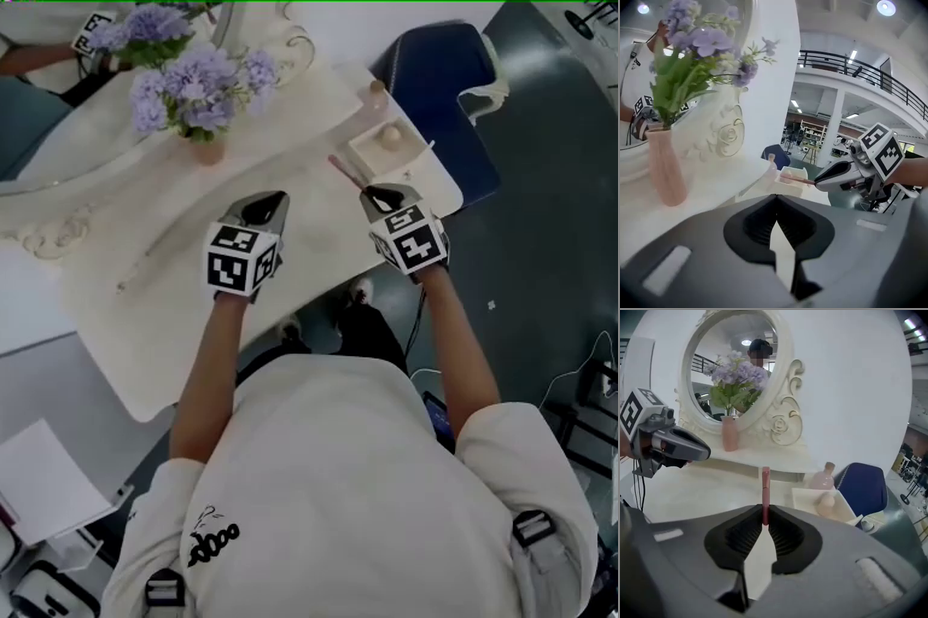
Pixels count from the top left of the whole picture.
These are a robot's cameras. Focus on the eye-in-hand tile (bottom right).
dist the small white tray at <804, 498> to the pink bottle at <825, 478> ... 10 centimetres
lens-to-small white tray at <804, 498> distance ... 24 centimetres
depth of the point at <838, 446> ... 36 centimetres
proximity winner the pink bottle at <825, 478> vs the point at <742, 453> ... the pink bottle at <825, 478>
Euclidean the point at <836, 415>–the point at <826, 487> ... 27 centimetres
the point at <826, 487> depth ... 27 centimetres
